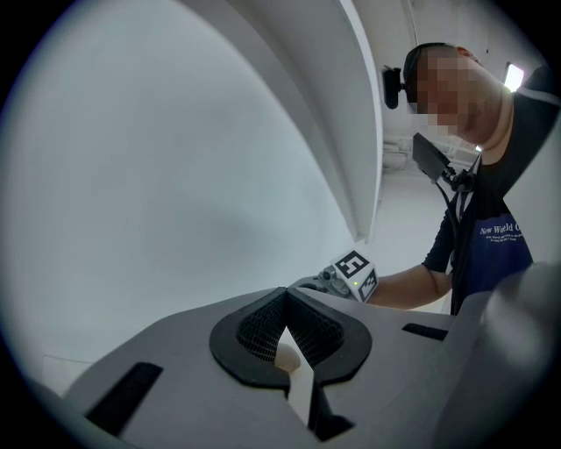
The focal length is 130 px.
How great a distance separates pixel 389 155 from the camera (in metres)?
2.025

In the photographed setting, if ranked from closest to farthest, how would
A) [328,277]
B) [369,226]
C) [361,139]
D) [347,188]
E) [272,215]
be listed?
[328,277] → [272,215] → [361,139] → [347,188] → [369,226]

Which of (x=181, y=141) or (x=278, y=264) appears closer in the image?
(x=181, y=141)

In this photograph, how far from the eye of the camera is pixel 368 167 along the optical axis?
557 millimetres

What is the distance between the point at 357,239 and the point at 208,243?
6.899 feet

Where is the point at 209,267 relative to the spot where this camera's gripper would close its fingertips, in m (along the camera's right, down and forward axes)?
(-0.126, 0.017, 0.079)

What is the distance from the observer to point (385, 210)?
2363 mm

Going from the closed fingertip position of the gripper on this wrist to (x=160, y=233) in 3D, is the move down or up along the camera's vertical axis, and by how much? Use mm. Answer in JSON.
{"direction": "up", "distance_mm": 42}

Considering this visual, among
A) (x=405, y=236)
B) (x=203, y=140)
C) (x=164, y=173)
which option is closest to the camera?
(x=164, y=173)

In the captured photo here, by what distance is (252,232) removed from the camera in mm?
250

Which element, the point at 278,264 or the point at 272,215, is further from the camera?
the point at 278,264

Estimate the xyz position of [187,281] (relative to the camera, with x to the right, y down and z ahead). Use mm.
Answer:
(-142, 85, 163)

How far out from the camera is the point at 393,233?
218.6 cm

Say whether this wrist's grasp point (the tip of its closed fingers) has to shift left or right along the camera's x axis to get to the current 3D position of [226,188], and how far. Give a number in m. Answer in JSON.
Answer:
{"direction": "left", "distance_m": 0.093}

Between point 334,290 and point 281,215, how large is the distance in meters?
0.196

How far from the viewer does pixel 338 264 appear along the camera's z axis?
0.246 meters

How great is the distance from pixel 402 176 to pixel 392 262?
1.917 meters

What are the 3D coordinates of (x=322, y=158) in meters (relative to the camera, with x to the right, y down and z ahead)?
(0.141, -0.237, 0.439)

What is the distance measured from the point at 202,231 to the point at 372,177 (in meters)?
0.784

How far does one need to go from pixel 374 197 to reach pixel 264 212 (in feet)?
2.806

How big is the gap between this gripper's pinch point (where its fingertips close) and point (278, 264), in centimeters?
24.4

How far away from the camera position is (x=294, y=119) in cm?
27.7

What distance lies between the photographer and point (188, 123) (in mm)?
118

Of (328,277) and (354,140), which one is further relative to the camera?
(354,140)

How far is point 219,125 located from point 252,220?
165 mm

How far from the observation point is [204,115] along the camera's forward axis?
0.130m

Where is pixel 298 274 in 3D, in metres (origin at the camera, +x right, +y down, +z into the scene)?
(0.057, 0.185, 0.468)
